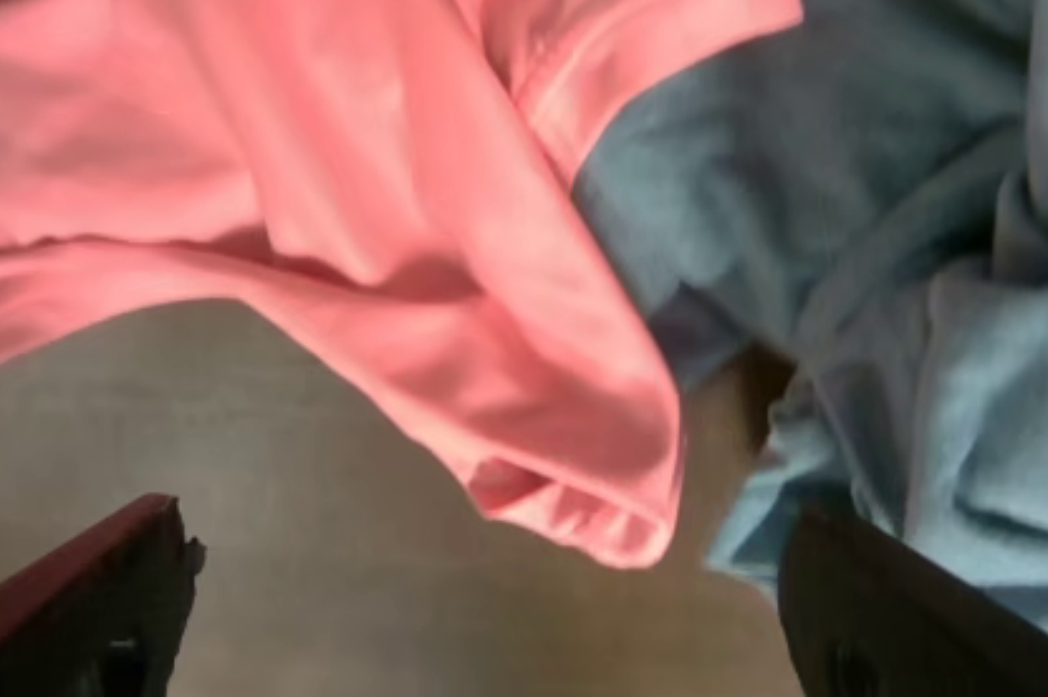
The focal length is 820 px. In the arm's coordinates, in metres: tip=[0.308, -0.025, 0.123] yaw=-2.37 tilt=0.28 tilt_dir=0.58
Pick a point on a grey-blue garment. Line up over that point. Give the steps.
Grey-blue garment: pixel (955, 193)
Where the gripper would land: (624, 205)
Offset right in the image ≈ 0.068 m
Offset up in the image ≈ 0.018 m
Image right, in the arm's axes = (cos(yaw), sin(yaw)) = (cos(-2.37), sin(-2.37)) = (-0.717, -0.697)
Image up, in the arm's axes = (-sin(yaw), cos(yaw)) = (0.697, -0.717)
Move = offset right × image right + offset up × image up = 0.068 × (-0.717, -0.697) + 0.018 × (0.697, -0.717) = (-0.036, -0.060) m
Goal = tip + move = (0.308, -0.025) + (-0.036, -0.060) = (0.272, -0.085) m
Distance to move = √((-0.036)² + (-0.060)²) = 0.070 m
Lined up already (within 0.02 m)? 0.070 ≥ 0.02, so no
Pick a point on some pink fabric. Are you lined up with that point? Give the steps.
Pink fabric: pixel (142, 44)
Where the gripper would land: (624, 205)
Offset right in the image ≈ -0.136 m
Offset up in the image ≈ 0.035 m
Image right, in the arm's axes = (cos(yaw), sin(yaw)) = (cos(-2.37), sin(-2.37)) = (-0.717, -0.697)
Image up, in the arm's axes = (-sin(yaw), cos(yaw)) = (0.697, -0.717)
Move = offset right × image right + offset up × image up = -0.136 × (-0.717, -0.697) + 0.035 × (0.697, -0.717) = (0.122, 0.070) m
Goal = tip + move = (0.308, -0.025) + (0.122, 0.070) = (0.430, 0.045) m
Distance to move = √(0.122² + 0.070²) = 0.141 m
Lined up (within 0.02 m)? 0.141 ≥ 0.02, so no
